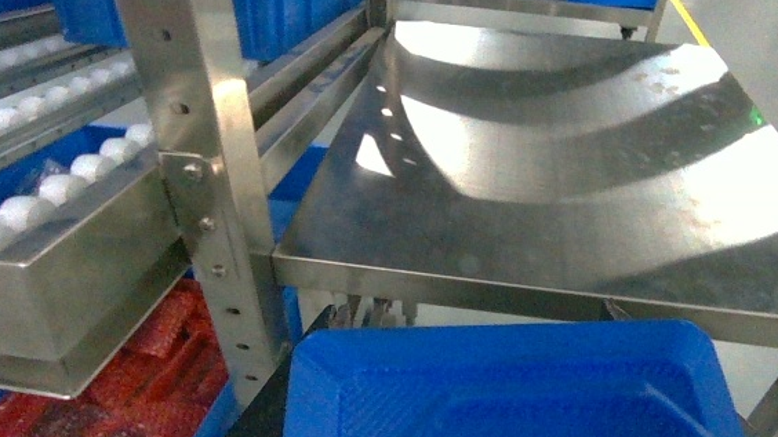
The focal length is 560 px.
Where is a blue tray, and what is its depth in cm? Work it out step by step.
Location: (523, 428)
Opposite edges: (284, 422), (740, 422)
Apparent size = 740 − 284 = 456 px
Physical size ≈ 5.0 cm
Depth = focal length × physical size / apparent size = 560 × 5.0 / 456 = 6.1 cm
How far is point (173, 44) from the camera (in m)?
0.330
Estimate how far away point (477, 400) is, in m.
0.061
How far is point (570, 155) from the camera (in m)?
0.643
